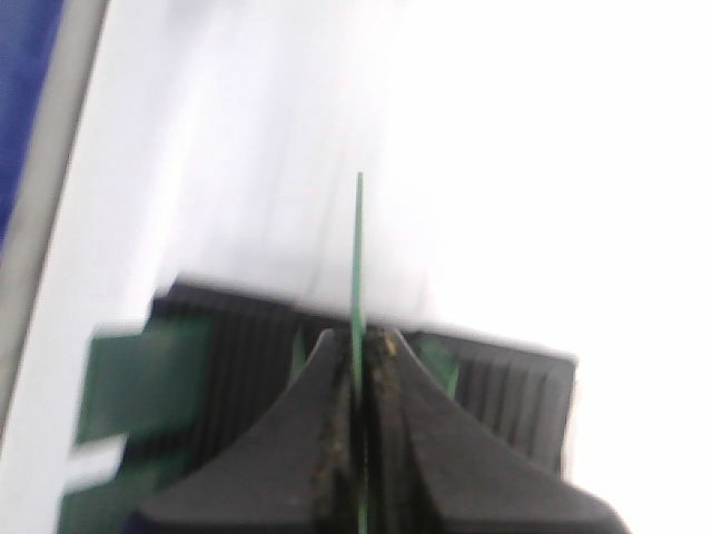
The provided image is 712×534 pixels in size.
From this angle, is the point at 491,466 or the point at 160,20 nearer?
the point at 491,466

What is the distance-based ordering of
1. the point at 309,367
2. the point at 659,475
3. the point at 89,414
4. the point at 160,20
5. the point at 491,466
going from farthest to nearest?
the point at 160,20 > the point at 659,475 > the point at 89,414 > the point at 309,367 > the point at 491,466

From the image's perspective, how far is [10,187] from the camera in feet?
1.264

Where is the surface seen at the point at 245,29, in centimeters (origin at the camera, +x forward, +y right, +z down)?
(40.3, -8.2, -15.7)

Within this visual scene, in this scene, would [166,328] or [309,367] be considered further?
[166,328]

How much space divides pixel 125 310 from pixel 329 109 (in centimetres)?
20.5

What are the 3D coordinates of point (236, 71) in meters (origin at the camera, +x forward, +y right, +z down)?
(0.401, -0.088, -0.125)

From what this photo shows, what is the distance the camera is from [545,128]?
34.4 centimetres

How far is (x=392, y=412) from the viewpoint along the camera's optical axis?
8.5 centimetres

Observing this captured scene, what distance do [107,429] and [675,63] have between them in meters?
0.386

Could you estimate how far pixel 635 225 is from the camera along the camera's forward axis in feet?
1.066

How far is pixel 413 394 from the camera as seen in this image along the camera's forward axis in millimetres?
88

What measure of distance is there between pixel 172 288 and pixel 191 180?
79 millimetres

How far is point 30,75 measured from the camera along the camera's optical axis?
0.385 metres

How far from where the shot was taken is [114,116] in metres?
0.420

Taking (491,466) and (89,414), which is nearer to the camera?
(491,466)

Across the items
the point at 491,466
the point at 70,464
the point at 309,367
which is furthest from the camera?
the point at 70,464

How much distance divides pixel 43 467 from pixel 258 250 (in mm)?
217

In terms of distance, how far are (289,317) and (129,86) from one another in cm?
22.7

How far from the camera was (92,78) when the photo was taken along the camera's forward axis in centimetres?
42.9

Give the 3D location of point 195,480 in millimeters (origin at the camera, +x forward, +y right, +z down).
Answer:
(62, -18, 27)

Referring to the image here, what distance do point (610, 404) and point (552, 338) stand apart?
0.154 ft

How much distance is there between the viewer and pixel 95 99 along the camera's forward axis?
1.396ft
